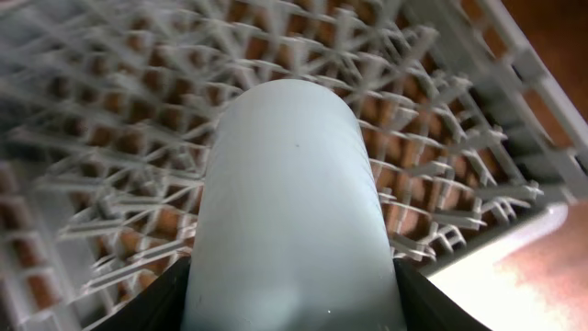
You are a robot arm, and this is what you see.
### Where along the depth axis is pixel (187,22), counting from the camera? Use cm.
36.2

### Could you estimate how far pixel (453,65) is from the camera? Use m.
0.326

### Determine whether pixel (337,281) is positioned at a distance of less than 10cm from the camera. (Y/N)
Y

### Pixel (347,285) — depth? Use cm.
7.0

